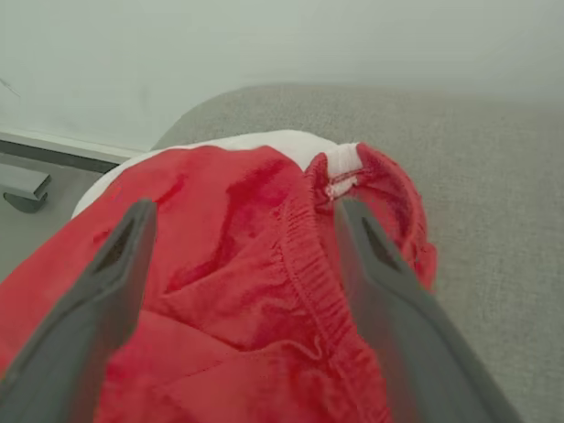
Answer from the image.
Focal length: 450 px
I'm trying to figure out if the red garment at x=240, y=337 or the spot at x=334, y=125 is closer to the camera. Which?
Answer: Looks like the red garment at x=240, y=337.
I'm trying to figure out if the spot at x=425, y=200 or the spot at x=553, y=49 is closer to the camera. Which?
Answer: Looks like the spot at x=425, y=200.
I'm trying to figure out if the spot at x=346, y=0 or the spot at x=339, y=417 is closer to the camera. Which?
Answer: Looks like the spot at x=339, y=417.
I'm trying to figure out if the spot at x=276, y=291 or the spot at x=343, y=125 is closer to the camera. Which?
Answer: Looks like the spot at x=276, y=291.
